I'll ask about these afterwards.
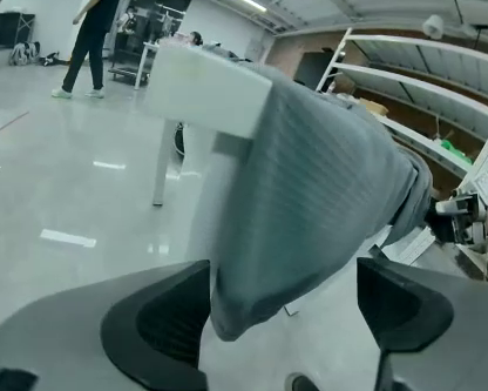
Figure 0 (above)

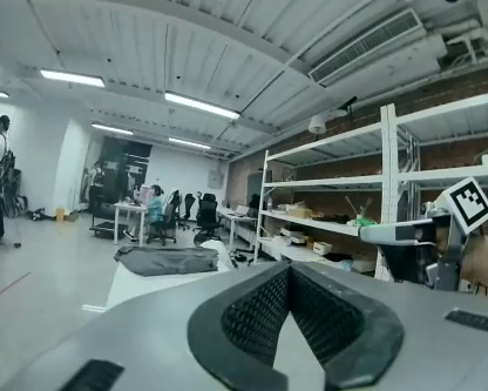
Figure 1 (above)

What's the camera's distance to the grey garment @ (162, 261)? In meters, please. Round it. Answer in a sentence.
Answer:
The grey garment @ (162, 261) has a depth from the camera of 1.0 m.
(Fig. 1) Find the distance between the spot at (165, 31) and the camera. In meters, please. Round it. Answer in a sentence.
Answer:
From where the picture was taken, the spot at (165, 31) is about 1.6 m away.
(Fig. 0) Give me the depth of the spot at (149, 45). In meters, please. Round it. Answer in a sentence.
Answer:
The distance between the lens and the spot at (149, 45) is 2.1 m.
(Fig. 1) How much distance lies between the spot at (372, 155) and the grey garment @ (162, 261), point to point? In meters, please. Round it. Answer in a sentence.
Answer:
distance from the spot at (372, 155) to the grey garment @ (162, 261) is roughly 2.2 m
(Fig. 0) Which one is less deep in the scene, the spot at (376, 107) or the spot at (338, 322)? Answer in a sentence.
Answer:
Depth-wise, of the spot at (376, 107) and the spot at (338, 322), the nearer is the spot at (338, 322).
